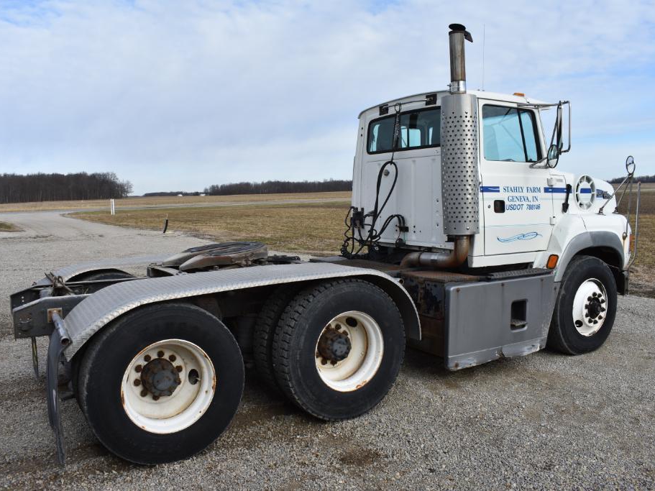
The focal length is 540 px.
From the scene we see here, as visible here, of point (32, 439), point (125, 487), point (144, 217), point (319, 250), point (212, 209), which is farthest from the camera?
point (212, 209)

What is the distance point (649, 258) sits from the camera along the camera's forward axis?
1323 cm

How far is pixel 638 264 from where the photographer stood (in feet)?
40.6

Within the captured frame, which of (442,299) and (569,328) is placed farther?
(569,328)

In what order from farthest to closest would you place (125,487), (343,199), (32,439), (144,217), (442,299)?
1. (343,199)
2. (144,217)
3. (442,299)
4. (32,439)
5. (125,487)

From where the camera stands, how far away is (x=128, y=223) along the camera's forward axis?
104ft

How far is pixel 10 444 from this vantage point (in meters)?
3.64

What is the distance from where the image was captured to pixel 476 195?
483 centimetres

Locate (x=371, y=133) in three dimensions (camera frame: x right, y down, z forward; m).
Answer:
(0.47, -1.22, 5.83)

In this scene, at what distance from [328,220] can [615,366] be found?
25.8m

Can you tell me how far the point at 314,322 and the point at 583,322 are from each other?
3359 mm

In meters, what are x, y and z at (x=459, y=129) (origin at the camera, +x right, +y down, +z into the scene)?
(1.17, -1.03, 4.78)

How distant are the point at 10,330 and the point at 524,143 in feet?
21.4

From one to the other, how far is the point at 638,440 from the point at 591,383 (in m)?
1.14

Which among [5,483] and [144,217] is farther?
[144,217]

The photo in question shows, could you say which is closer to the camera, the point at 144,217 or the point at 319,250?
the point at 319,250

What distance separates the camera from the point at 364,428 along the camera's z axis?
3.99 metres

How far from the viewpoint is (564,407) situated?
4.36 metres

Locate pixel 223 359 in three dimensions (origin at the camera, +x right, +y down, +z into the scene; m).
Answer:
(-0.69, 0.76, 3.57)

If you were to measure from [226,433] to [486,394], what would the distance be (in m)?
2.23

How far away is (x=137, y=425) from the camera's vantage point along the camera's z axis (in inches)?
130

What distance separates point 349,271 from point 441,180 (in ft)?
4.94

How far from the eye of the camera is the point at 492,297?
4.78m
